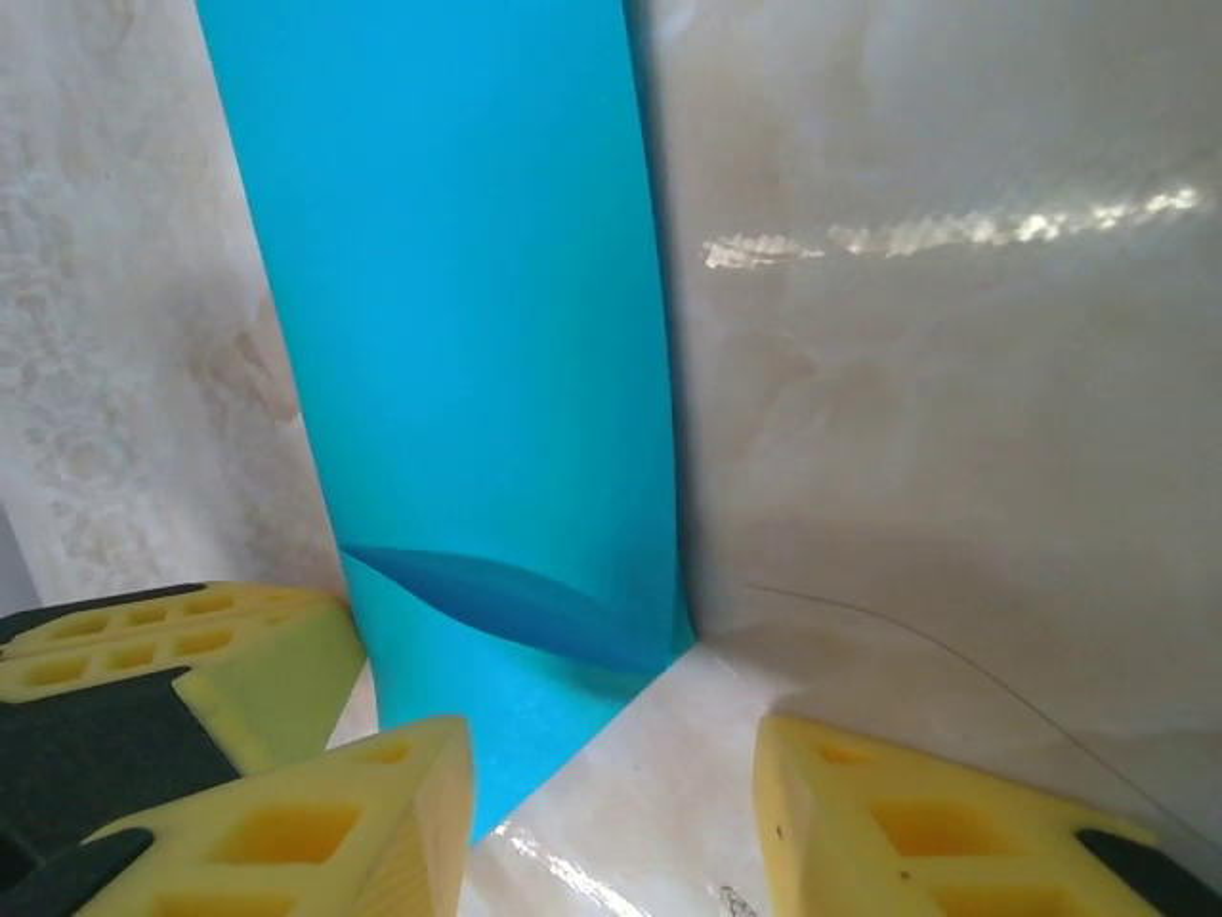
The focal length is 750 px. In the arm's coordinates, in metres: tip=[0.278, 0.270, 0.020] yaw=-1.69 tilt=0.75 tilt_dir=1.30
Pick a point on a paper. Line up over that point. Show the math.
Paper: pixel (461, 287)
Where the gripper would land: (669, 709)
Error right in the image ≈ -0.035 m
Error up in the image ≈ 0.053 m
Image right, in the arm's axes = (cos(yaw), sin(yaw)) = (cos(-1.69), sin(-1.69)) = (-0.119, -0.993)
Image up, in the arm's axes = (-sin(yaw), cos(yaw)) = (0.993, -0.119)
Move = error right × image right + error up × image up = -0.035 × (-0.119, -0.993) + 0.053 × (0.993, -0.119) = (0.057, 0.028) m
New position = tip + move = (0.278, 0.270) + (0.057, 0.028) = (0.335, 0.298) m
Length of the move = √(0.057² + 0.028²) = 0.064 m
Lined up before the move (within 0.02 m)? 0.064 ≥ 0.02, so no
